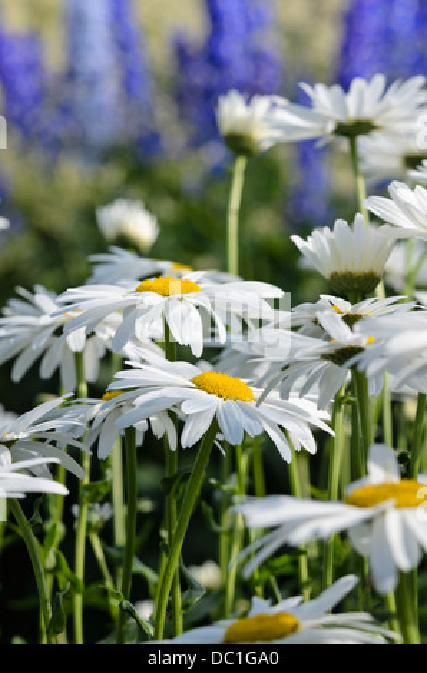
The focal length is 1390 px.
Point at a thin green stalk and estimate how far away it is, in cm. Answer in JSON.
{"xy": [171, 499], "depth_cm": 56.1}
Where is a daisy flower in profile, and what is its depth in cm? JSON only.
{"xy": [293, 623], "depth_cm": 42.8}
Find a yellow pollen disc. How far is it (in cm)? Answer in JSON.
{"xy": [261, 629], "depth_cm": 42.6}
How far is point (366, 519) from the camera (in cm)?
39.8
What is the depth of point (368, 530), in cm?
40.5
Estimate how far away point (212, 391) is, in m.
0.532
